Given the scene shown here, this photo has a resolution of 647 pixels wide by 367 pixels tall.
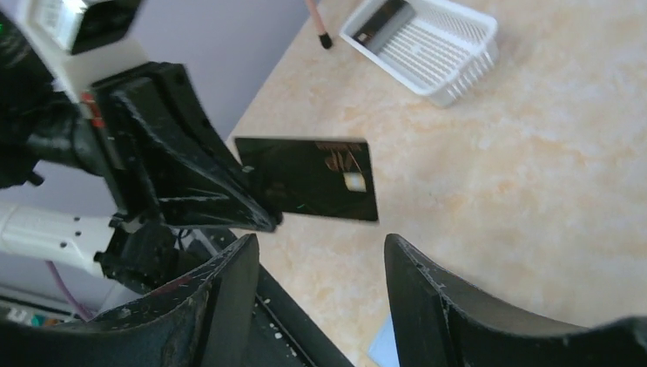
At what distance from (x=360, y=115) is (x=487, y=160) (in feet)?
0.69

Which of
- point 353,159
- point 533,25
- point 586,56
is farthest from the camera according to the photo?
point 533,25

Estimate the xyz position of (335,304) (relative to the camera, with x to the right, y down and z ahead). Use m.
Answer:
(0.013, 0.126, 0.390)

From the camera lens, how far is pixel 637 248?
24.3 centimetres

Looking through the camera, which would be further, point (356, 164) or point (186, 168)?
point (186, 168)

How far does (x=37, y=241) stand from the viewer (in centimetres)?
44.4

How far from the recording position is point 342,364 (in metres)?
0.35

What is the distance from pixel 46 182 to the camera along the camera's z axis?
0.68 metres

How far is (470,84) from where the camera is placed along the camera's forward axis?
0.41 metres

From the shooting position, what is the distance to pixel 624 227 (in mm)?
254

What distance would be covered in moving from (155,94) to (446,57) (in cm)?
35.1

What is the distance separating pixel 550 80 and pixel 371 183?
0.26 m

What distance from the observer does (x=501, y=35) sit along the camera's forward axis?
416mm

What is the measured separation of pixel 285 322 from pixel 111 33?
33.6cm

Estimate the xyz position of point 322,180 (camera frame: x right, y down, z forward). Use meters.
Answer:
(0.000, -0.001, 0.214)

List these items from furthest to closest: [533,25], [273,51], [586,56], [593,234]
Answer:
[273,51] > [533,25] > [586,56] > [593,234]

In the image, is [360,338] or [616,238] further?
[360,338]

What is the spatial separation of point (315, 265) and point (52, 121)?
285 millimetres

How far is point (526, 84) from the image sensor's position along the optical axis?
1.193 ft

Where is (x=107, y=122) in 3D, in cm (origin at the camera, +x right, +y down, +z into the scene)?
(-12.1, -3.4, 21.2)

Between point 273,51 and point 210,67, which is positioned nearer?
point 210,67

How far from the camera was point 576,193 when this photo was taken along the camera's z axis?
0.29 meters

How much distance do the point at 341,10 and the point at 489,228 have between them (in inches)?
21.70
